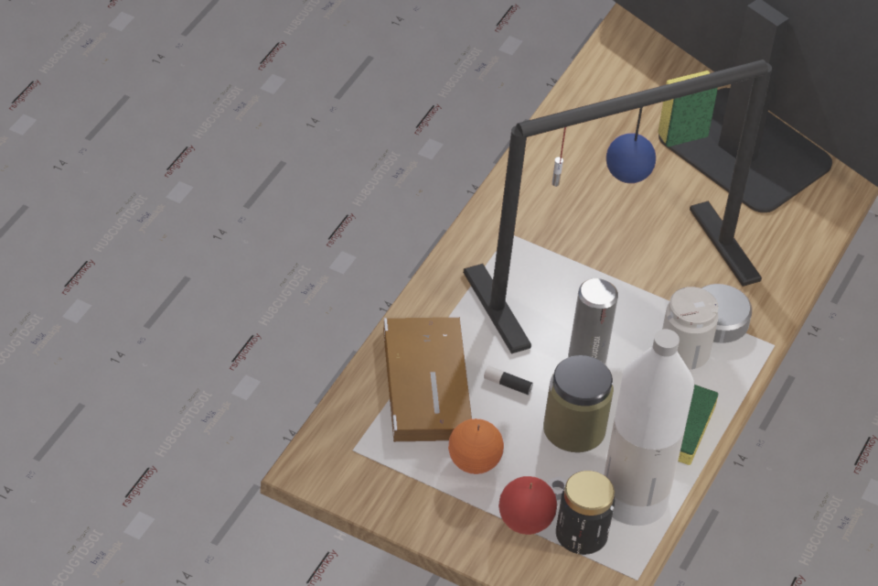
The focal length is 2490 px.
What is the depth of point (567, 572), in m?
3.121
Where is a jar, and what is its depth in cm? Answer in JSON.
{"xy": [585, 513], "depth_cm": 307.4}
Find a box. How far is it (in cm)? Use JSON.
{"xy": [425, 377], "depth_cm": 328.7}
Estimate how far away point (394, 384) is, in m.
3.276
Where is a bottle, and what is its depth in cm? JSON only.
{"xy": [648, 431], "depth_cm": 303.9}
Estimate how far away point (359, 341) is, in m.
4.528
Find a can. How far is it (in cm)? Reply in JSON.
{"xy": [594, 319], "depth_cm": 326.6}
